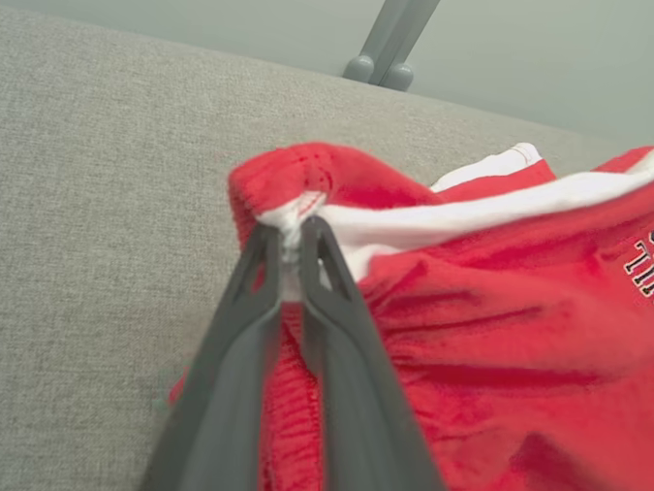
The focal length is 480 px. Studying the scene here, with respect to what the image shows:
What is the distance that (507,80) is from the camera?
75.8cm

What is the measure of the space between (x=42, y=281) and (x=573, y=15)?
770 mm

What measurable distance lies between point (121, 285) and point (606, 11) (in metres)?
0.781

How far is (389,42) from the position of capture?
0.667 metres

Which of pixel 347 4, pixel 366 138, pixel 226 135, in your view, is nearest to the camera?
pixel 226 135

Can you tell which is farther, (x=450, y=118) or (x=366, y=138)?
(x=450, y=118)

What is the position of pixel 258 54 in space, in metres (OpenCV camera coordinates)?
(-0.093, -0.264, 0.632)

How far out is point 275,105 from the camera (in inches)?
12.00

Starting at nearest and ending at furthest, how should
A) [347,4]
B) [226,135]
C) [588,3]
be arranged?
1. [226,135]
2. [347,4]
3. [588,3]

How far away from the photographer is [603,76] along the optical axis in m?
0.788

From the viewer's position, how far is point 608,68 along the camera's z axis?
77.7 centimetres

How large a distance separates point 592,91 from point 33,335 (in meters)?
0.899

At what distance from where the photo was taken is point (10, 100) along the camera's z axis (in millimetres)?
218

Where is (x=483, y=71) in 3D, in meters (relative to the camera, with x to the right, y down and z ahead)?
(0.242, -0.269, 0.737)

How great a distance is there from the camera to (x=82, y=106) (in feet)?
0.769

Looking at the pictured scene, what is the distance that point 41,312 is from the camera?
0.542 ft

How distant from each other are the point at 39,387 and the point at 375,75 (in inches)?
25.73

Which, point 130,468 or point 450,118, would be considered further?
point 450,118

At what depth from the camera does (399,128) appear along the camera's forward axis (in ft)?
1.127

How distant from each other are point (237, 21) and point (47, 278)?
517 mm

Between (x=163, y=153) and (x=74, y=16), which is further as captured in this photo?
(x=74, y=16)

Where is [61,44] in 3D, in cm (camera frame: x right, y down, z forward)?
(-16.1, -12.3, 26.4)

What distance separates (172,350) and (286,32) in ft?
1.798
